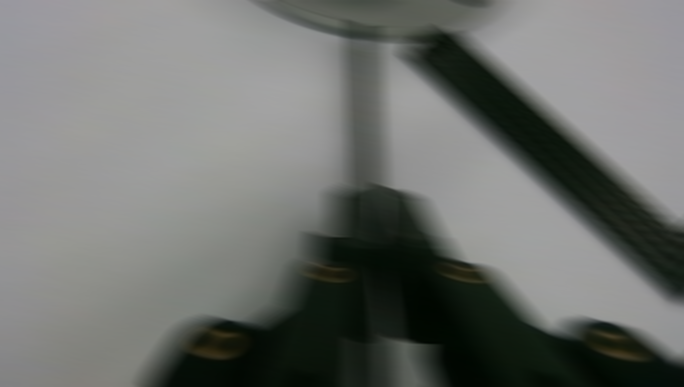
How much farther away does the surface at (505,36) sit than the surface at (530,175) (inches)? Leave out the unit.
1.4
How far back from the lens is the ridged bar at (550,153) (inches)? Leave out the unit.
5.4
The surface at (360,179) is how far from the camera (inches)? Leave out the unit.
4.7
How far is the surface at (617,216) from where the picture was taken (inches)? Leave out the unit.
5.0
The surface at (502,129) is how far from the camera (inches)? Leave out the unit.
5.5
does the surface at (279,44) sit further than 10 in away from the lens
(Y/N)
N
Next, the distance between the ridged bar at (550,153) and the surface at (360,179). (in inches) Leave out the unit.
3.1
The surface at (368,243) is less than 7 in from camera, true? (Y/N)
Y
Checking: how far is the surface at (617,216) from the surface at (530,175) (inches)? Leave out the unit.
1.3
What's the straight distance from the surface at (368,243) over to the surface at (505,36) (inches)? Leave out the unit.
5.9
